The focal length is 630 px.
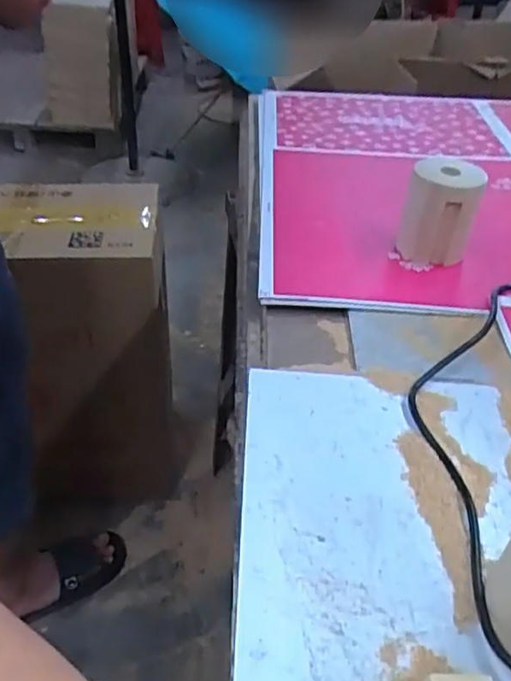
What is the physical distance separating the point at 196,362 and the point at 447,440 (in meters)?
1.29

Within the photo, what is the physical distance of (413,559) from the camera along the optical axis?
44.2 cm

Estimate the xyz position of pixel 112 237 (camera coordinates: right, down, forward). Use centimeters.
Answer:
(-22.0, -15.7, 96.9)

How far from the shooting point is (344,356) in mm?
623

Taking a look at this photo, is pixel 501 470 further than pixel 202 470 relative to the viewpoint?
No

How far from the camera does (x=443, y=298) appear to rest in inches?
27.25

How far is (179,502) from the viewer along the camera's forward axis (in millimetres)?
1291

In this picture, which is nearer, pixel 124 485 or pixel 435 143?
pixel 435 143

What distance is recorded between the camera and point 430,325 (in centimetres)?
66.6

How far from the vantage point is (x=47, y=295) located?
0.98 metres

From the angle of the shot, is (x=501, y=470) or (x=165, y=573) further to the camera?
(x=165, y=573)

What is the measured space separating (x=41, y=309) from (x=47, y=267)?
0.07 m

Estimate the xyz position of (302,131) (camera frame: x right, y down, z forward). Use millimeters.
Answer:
(83, -368, 1118)

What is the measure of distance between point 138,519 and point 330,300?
2.508ft

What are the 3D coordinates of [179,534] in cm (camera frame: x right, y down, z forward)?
(-14.8, 37.8, 122.9)

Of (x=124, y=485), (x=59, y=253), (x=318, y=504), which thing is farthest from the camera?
(x=124, y=485)

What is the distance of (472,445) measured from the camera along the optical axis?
0.53 metres

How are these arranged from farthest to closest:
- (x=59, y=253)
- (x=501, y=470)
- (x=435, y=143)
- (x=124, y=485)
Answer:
(x=124, y=485), (x=435, y=143), (x=59, y=253), (x=501, y=470)

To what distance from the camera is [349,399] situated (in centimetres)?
56.3

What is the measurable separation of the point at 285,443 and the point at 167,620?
29.47 inches

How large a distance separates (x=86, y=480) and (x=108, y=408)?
0.599 ft

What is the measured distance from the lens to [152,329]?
3.487 feet

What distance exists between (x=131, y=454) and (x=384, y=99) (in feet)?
2.95
